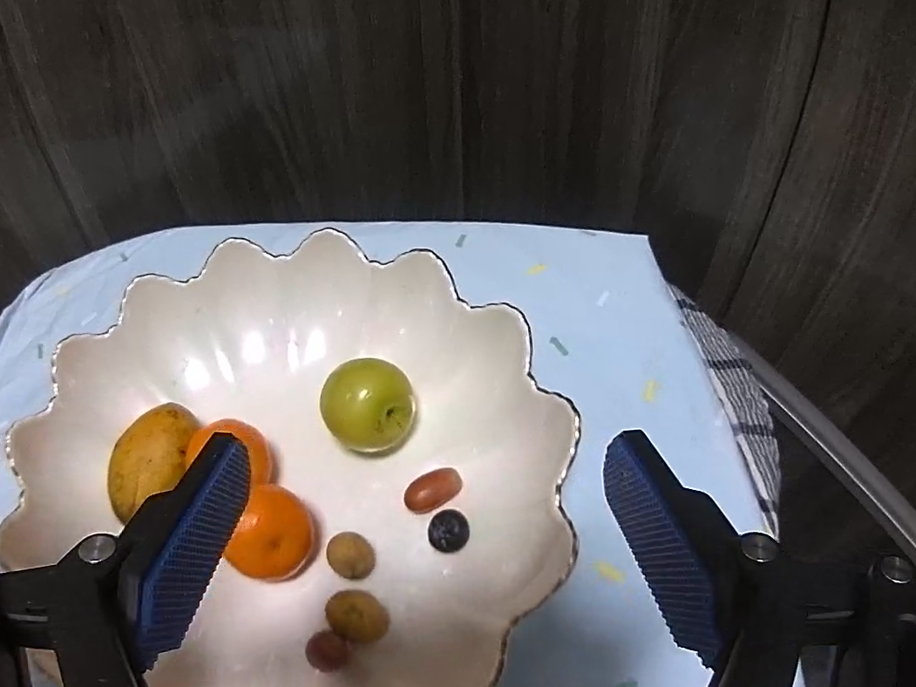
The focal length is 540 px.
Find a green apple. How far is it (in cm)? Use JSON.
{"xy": [369, 405], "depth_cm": 25.7}
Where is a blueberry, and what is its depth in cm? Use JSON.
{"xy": [447, 530], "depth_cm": 23.2}
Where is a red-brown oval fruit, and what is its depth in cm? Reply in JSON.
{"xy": [431, 490], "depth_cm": 25.1}
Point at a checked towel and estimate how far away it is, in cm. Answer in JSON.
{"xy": [742, 414], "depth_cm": 28.5}
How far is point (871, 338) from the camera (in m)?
0.263
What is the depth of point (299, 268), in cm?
31.5
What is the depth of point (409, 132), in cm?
60.2
